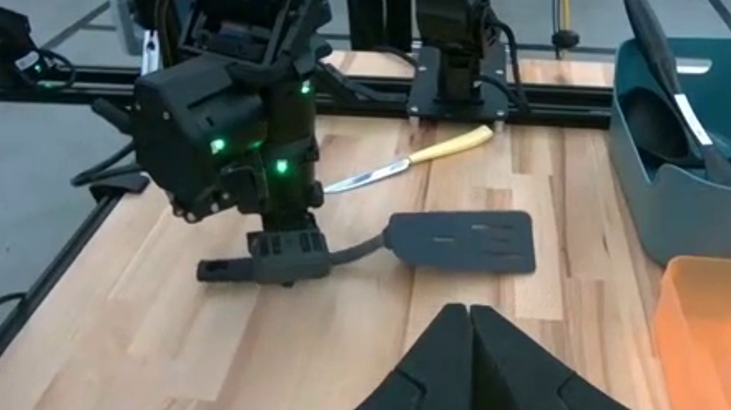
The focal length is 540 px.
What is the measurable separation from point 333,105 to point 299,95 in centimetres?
33.6

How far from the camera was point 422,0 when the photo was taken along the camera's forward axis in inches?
23.40

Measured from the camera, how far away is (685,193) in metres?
0.411

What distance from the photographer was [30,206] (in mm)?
1969

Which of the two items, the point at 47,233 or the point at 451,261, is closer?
the point at 451,261

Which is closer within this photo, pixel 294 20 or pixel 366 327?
pixel 294 20

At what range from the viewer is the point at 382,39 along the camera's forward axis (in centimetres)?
117.1

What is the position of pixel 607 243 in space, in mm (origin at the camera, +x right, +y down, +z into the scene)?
(240, 38, 511)

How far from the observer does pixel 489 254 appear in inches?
18.97

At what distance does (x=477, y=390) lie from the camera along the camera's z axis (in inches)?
3.30

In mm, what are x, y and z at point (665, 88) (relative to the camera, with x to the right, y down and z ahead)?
(311, -121, 534)

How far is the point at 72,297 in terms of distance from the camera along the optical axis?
51.5 cm

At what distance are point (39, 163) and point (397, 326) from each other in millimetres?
2132

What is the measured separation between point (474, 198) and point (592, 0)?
3098mm

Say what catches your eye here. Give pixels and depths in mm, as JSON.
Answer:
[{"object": "yellow-handled knife", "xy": [404, 160], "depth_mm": 630}]

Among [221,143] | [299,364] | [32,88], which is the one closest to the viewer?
[221,143]

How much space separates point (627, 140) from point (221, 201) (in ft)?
1.286

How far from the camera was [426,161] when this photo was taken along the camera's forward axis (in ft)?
2.074
